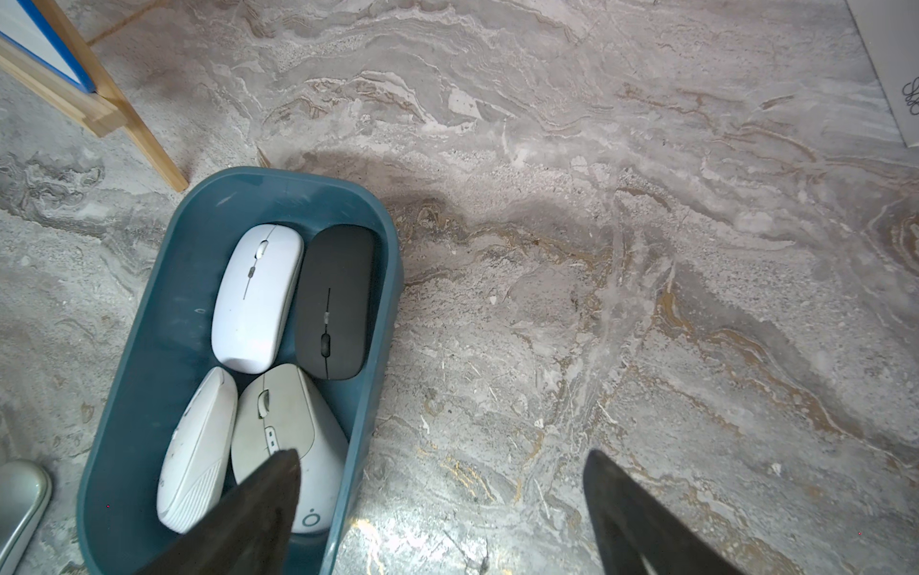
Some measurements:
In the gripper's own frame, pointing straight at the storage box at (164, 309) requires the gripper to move down.
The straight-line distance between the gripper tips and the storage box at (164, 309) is 23.1 cm.
